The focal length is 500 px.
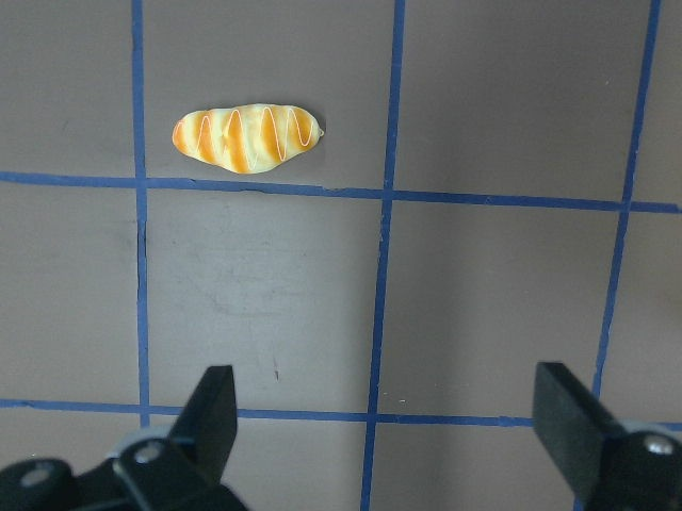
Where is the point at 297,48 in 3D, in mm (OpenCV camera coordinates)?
(-47, -188, 455)

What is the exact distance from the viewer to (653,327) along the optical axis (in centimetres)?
51.7

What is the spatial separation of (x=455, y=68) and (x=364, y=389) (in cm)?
33.0

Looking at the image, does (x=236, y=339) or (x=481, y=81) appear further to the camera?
(x=236, y=339)

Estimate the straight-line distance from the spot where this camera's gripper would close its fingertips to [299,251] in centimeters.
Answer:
34.1

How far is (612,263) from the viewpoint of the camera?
19.78 inches

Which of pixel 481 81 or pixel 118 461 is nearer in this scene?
pixel 118 461

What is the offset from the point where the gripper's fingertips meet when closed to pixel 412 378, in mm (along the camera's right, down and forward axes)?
(55, 92, 362)

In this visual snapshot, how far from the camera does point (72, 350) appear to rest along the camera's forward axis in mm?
505

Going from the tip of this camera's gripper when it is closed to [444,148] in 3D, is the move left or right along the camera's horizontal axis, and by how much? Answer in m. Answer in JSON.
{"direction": "right", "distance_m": 0.079}

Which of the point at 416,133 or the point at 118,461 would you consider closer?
the point at 118,461

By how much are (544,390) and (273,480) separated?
0.472m

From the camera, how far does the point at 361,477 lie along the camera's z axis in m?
0.541

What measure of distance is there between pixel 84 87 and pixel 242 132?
6.26 inches

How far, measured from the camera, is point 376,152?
475mm

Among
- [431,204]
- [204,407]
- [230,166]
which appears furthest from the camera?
[431,204]

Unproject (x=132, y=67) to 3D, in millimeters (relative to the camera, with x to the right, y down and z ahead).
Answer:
(-198, -170, 455)

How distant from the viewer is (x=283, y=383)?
1.699 ft

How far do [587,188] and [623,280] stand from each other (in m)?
0.104

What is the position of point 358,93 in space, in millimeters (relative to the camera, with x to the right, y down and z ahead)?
(8, -150, 465)

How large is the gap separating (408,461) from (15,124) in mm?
516

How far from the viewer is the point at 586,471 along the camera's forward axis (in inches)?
4.44

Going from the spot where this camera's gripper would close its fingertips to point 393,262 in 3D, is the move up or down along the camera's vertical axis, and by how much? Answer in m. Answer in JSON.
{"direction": "up", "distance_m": 0.030}

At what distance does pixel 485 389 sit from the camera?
526mm

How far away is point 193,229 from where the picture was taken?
0.485m

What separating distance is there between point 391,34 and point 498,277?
0.255m

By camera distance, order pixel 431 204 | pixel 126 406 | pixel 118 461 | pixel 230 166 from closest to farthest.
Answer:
pixel 118 461 → pixel 230 166 → pixel 431 204 → pixel 126 406
